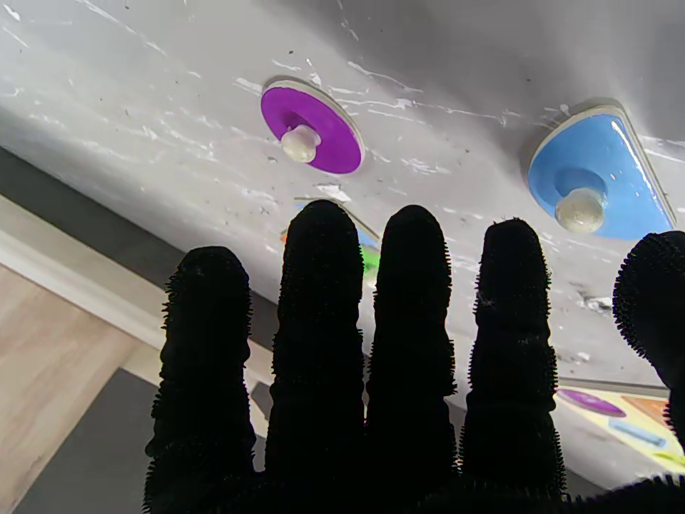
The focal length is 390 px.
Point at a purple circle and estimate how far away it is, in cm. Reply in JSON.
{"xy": [291, 108], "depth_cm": 14.2}
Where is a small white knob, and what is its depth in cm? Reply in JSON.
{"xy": [300, 140], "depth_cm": 14.6}
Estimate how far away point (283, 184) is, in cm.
20.7
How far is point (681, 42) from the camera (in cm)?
7.5
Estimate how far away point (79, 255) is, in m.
0.458
